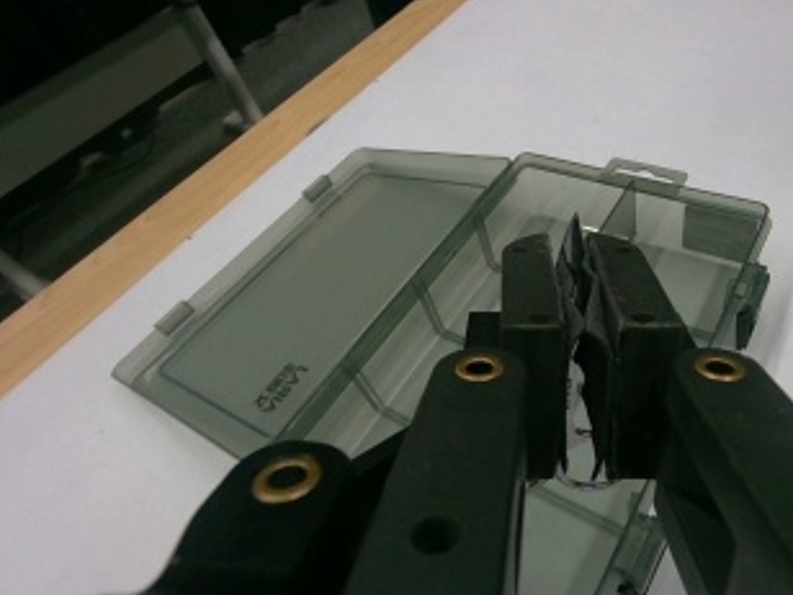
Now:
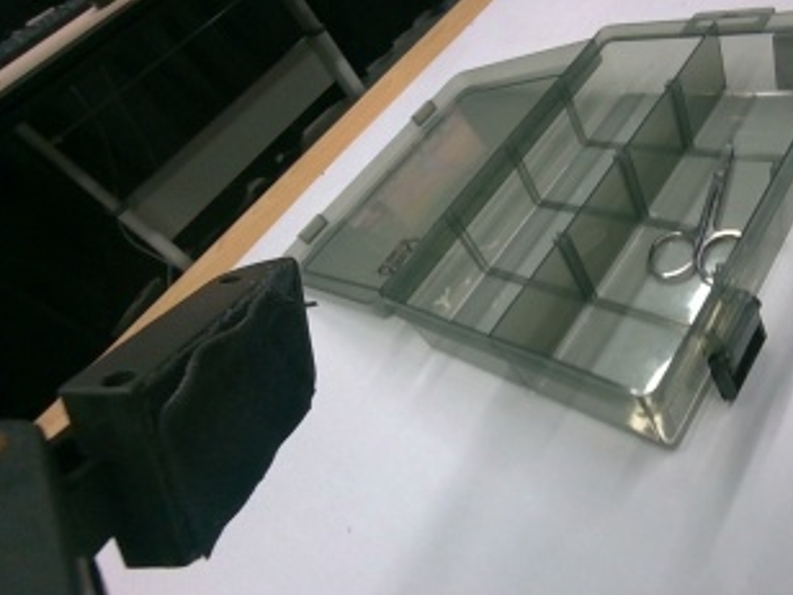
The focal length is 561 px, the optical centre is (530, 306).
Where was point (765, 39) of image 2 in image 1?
[678, 207]
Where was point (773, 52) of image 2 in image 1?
[683, 219]
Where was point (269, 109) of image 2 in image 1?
[118, 81]
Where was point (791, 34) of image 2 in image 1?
[702, 209]
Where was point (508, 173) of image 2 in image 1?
[411, 306]
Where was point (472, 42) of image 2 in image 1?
[375, 104]
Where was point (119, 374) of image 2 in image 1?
on the gripper
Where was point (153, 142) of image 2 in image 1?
out of view
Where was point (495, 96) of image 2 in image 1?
[399, 184]
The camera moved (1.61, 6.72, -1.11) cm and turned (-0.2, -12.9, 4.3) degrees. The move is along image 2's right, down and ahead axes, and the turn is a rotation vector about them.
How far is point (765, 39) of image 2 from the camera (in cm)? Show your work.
In image 1: (678, 207)
Lens distortion: small
Without the rotation = (678, 207) rotated by (0.2, 12.9, -4.3) degrees = (815, 179)
Disparity in y = 179 - 39 = 140 px
Pixels from centre = 179 - 306 = -127 px
Depth = (focal length * move down - pixels from centre * move ahead) / disparity = (561 * 6.72 - (-127) * (-1.11)) / 140 = (3769.92 - 140.97) / 140 = 3628.95 / 140 = 25.9 cm
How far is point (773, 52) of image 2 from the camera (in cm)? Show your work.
In image 1: (683, 219)
Lens distortion: small
Without the rotation = (683, 219) rotated by (0.2, 12.9, -4.3) degrees = (822, 192)
Disparity in y = 192 - 52 = 140 px
Pixels from centre = 192 - 306 = -114 px
Depth = (focal length * move down - pixels from centre * move ahead) / disparity = (561 * 6.72 - (-114) * (-1.11)) / 140 = (3769.92 - 126.54) / 140 = 3643.38 / 140 = 26.0 cm
